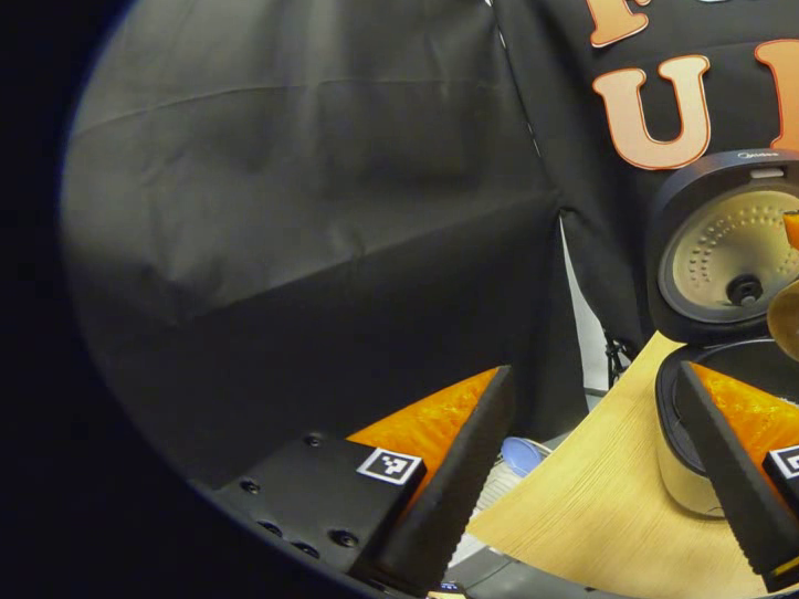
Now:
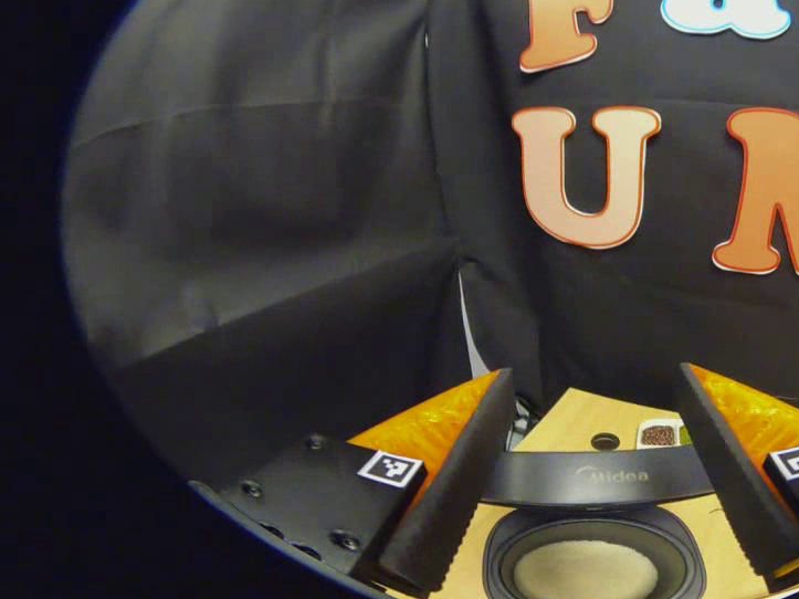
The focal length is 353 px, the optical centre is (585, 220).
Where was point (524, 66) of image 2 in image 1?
[595, 43]
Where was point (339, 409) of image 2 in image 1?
[467, 338]
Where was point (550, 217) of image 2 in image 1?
[637, 152]
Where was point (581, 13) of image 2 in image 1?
[630, 0]
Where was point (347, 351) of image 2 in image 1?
[478, 285]
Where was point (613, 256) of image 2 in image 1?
[693, 169]
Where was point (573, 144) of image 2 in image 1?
[646, 91]
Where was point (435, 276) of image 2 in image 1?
[544, 222]
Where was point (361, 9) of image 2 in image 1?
[446, 15]
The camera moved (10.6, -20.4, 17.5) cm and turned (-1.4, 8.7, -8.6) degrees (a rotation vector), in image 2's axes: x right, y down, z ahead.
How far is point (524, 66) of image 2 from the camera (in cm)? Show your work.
In image 1: (595, 43)
Lens distortion: too large to triangulate
Estimated depth ≈ 68.5 cm
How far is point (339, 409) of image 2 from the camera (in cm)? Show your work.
In image 1: (467, 338)
Lens distortion: too large to triangulate
Estimated depth ≈ 51.7 cm
